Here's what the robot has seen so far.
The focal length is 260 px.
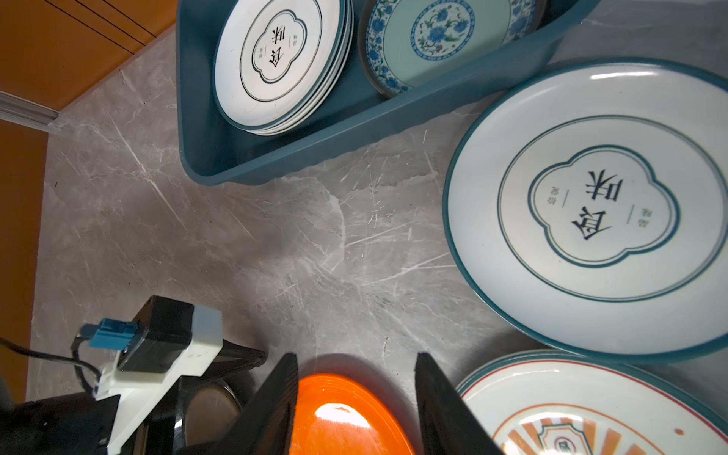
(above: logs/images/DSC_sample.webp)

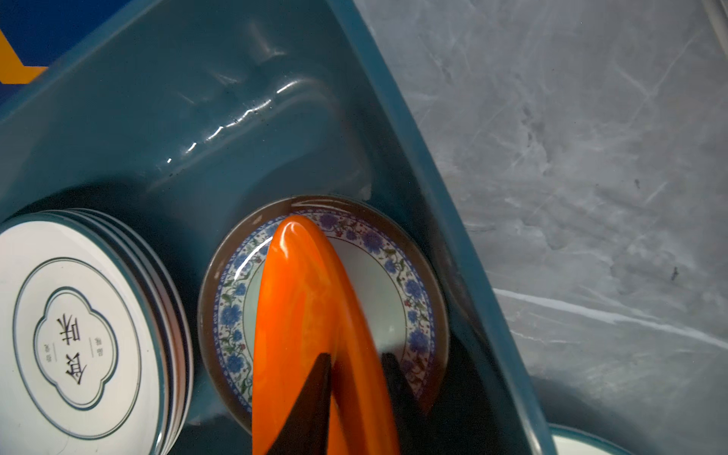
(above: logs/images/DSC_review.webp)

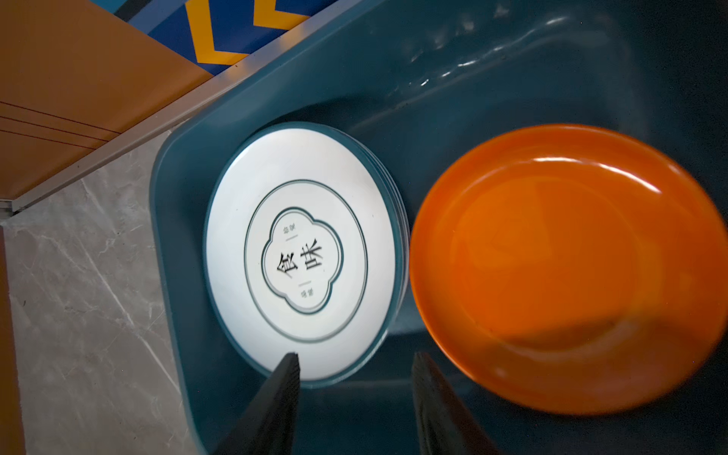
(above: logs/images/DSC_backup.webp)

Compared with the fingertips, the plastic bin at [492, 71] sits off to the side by 9 cm to the right.
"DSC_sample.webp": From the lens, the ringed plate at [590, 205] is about 17 cm away.
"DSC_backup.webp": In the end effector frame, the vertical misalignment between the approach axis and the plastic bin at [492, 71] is 9 cm up.
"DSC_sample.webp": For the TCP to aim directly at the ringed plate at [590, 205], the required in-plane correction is 16 cm to the right and 2 cm up.
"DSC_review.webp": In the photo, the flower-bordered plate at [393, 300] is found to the right of the gripper.
